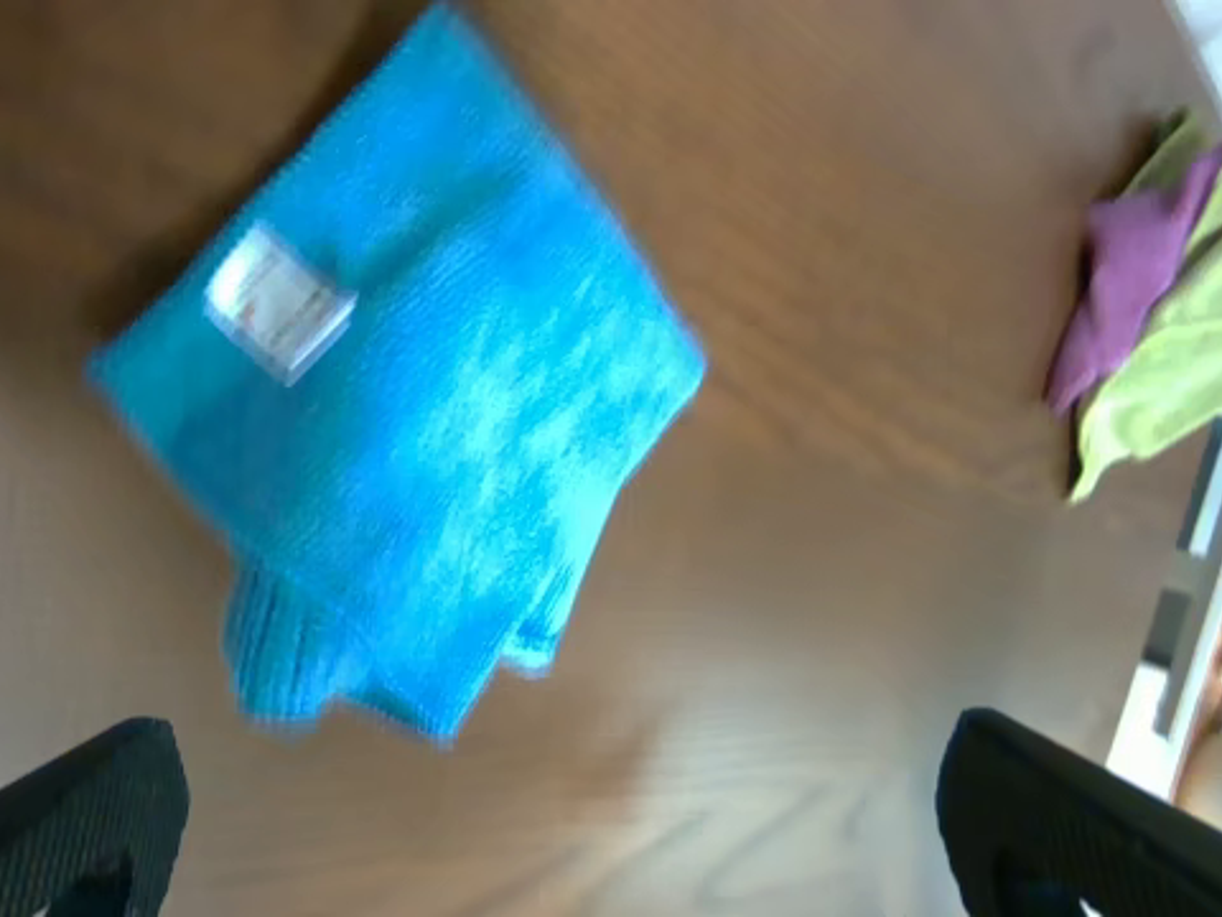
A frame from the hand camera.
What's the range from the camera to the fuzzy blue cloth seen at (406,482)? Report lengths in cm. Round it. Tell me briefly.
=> Maybe 19 cm.
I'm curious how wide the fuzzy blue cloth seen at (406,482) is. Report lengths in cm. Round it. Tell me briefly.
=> I'd put it at 14 cm.
